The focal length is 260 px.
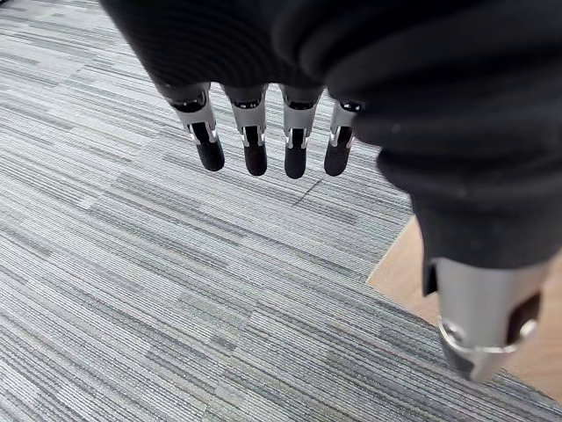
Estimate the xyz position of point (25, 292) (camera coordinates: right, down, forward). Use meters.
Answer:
(-0.529, 0.146, 0.533)

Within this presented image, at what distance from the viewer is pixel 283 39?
4.9cm

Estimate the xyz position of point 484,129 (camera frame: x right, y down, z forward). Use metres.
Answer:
(0.026, -0.012, 0.035)

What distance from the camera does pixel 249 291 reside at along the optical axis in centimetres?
52.3

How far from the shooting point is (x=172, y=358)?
1.533 feet

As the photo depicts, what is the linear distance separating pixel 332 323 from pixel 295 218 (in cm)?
23.3

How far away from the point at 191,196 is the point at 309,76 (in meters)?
0.628

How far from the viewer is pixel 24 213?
2.081ft

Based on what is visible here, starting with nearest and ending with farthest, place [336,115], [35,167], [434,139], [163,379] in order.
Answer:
[434,139] → [336,115] → [163,379] → [35,167]

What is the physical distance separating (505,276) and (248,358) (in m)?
0.478

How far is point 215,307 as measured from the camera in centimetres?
51.0

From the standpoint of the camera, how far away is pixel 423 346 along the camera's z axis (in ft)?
1.529

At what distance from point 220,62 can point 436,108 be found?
0.048 m

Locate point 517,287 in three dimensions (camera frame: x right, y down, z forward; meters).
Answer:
(0.053, 0.016, 0.062)

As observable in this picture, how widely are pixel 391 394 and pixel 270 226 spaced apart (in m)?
0.374

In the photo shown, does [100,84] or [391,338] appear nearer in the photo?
[391,338]

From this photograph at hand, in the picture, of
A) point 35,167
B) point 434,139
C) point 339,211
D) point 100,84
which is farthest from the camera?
point 100,84

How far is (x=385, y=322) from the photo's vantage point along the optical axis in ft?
1.600

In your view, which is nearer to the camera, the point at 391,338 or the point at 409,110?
the point at 409,110

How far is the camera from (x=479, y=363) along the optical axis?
8.0 cm

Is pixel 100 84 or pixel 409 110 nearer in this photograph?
pixel 409 110

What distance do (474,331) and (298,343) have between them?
444 mm

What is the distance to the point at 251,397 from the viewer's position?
1.428ft
